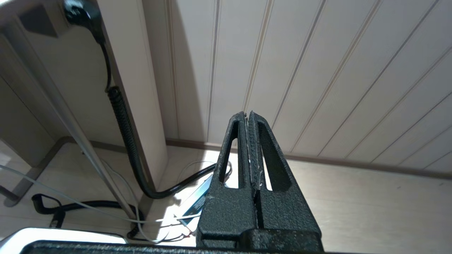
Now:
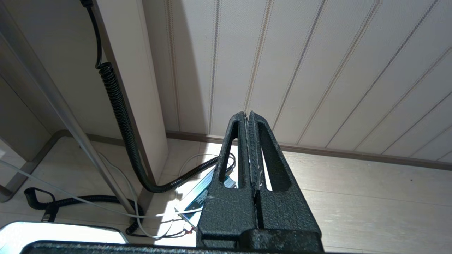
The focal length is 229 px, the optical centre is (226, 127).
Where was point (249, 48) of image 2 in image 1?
[245, 67]
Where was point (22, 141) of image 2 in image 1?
[28, 148]
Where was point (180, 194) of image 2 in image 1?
[179, 200]
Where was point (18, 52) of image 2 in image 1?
[41, 86]
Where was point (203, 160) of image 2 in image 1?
[201, 167]
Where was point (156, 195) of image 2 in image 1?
[155, 201]
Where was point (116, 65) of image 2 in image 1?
[122, 85]
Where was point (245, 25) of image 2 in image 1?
[241, 46]
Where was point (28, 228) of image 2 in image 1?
[38, 233]
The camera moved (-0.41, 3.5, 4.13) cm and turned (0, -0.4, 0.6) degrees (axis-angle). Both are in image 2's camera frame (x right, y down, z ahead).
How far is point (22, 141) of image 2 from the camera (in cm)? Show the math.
In image 1: (28, 148)
Lens distortion: small
Without the rotation = (28, 148) rotated by (0, 0.4, -0.6) degrees = (31, 150)
Parallax in x = 31 − 22 = 9 px, too small to triangulate
Depth by eye ≈ 76.6 cm
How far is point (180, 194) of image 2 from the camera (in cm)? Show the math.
In image 1: (179, 200)
Lens distortion: small
Without the rotation = (179, 200) rotated by (0, 0.4, -0.6) degrees = (181, 200)
Parallax in y = 200 − 194 = 6 px, too small to triangulate
Depth by eye ≈ 78.5 cm
